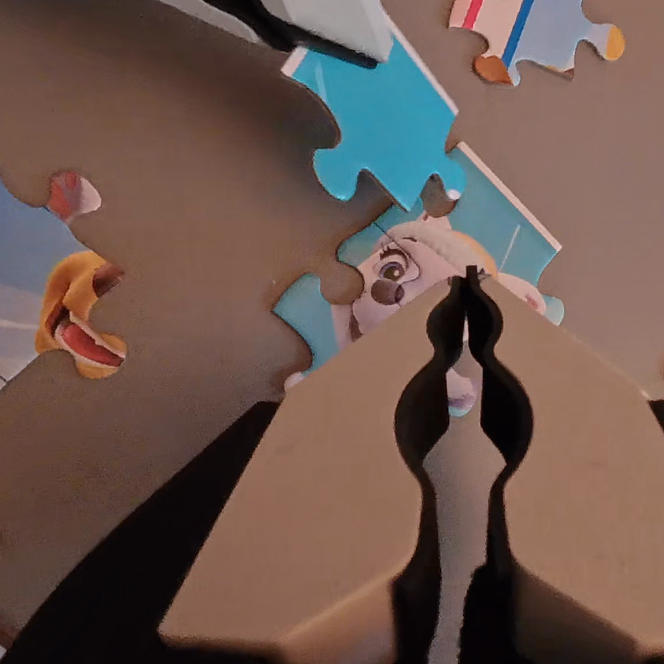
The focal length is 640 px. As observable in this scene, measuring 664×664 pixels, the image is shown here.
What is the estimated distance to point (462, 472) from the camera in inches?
6.03

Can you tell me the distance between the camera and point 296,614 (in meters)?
0.067

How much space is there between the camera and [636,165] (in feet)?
0.549

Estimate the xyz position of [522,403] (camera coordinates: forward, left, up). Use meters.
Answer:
(0.092, -0.029, -0.011)

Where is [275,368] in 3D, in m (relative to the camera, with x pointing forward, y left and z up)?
(0.155, 0.011, -0.009)

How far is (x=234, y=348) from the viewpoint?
0.156 meters

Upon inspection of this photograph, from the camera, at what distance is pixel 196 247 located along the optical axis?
0.521 ft

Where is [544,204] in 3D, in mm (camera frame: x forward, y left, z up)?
(164, -57, 34)

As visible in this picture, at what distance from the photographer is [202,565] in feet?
0.244

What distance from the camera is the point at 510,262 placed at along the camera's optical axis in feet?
0.529

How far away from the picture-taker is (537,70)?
0.169 meters

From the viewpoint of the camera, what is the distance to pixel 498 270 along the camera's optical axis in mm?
161
